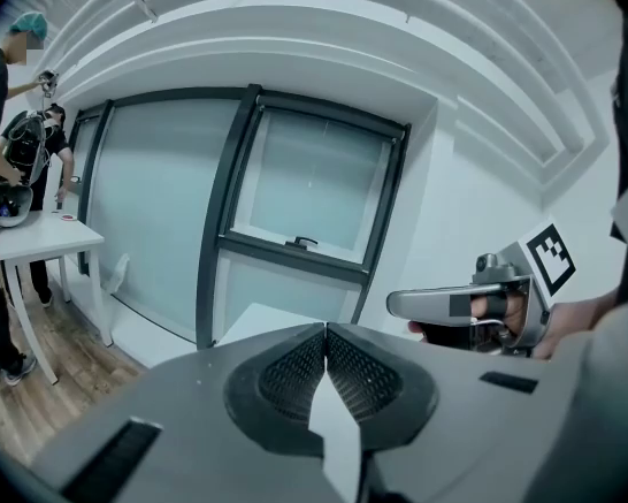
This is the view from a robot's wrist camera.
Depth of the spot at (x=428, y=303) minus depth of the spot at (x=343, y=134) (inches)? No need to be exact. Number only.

-27

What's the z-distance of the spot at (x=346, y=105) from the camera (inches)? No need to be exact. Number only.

30

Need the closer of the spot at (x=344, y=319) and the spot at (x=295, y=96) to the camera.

spot at (x=295, y=96)

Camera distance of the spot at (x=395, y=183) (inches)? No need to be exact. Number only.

32

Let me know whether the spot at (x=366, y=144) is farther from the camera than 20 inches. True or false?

true

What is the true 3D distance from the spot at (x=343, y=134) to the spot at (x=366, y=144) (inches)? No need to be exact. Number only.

6

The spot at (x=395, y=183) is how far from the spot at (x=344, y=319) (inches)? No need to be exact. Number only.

33

